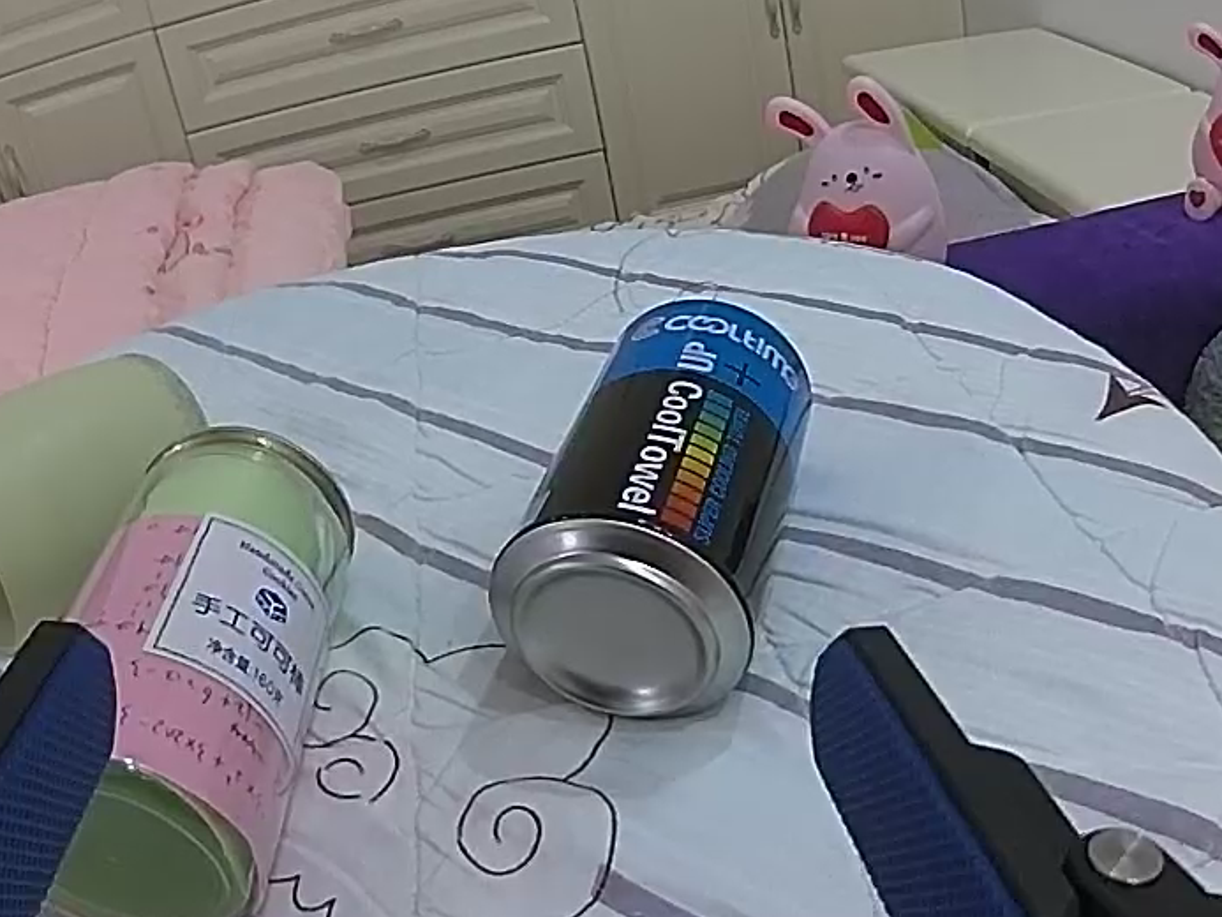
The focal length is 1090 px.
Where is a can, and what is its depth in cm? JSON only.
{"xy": [619, 595], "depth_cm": 23.7}
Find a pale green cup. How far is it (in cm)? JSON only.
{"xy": [13, 499], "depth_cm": 32.0}
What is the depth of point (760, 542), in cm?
25.6
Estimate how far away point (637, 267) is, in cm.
49.5
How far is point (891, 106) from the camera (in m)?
0.656
